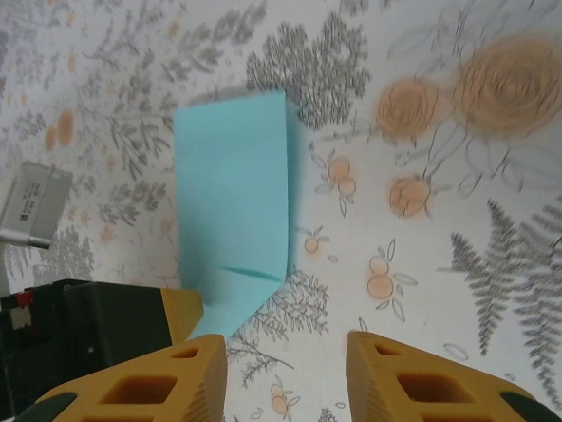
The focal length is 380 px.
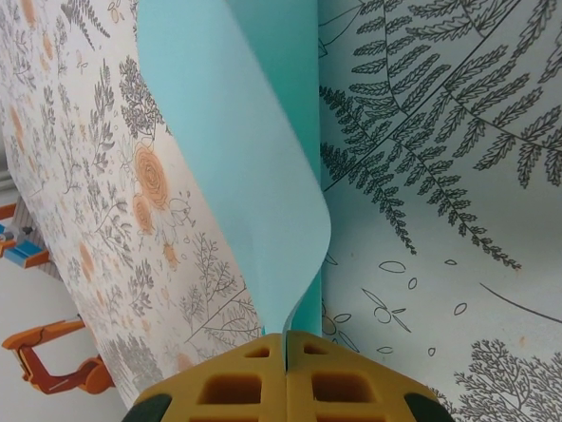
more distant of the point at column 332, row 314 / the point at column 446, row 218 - The point at column 332, row 314.
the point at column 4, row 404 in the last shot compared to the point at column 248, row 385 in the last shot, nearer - The point at column 248, row 385 in the last shot.
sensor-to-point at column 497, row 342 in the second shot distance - 0.104 metres.
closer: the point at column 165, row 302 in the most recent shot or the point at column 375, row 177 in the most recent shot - The point at column 375, row 177 in the most recent shot.
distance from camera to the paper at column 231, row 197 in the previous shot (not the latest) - 0.232 metres.
